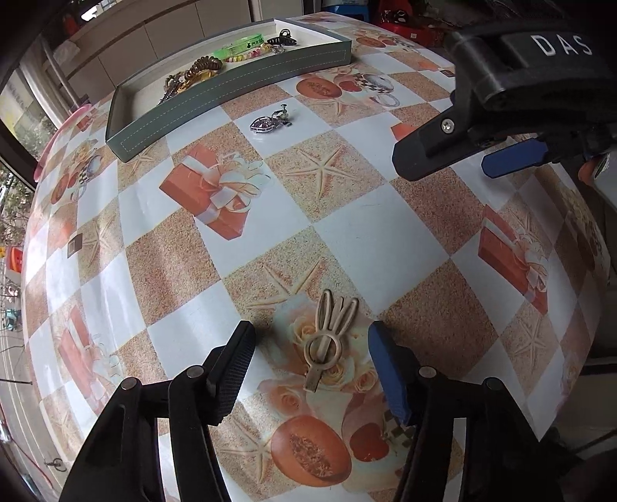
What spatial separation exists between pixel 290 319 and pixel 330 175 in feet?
0.323

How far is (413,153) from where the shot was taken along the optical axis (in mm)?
83

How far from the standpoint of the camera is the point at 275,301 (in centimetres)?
12.9

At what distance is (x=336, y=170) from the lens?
0.512 feet

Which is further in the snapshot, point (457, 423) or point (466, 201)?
point (466, 201)

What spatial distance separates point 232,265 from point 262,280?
0.069 ft

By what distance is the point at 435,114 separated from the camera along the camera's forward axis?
0.183 m

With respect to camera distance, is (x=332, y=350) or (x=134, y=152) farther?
(x=134, y=152)

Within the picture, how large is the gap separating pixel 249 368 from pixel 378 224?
4.46 inches

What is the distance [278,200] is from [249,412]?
129mm

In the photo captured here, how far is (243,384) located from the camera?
0.114m

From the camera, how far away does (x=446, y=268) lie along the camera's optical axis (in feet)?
0.435

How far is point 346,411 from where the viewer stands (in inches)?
4.28

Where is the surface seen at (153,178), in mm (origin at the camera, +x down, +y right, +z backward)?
(-73, -134, -161)

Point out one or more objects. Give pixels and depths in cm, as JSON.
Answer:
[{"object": "grey-green tray", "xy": [231, 90], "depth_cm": 18.2}, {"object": "table", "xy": [346, 228], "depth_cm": 14.2}, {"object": "silver heart-shaped brooch", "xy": [270, 121], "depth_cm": 16.8}, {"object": "beige rabbit-shaped hair clip", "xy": [328, 340], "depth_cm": 11.9}]

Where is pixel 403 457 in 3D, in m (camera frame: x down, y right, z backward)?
(0.112, 0.054, -0.096)

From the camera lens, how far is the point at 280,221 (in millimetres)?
144

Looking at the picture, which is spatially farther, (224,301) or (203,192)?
(203,192)
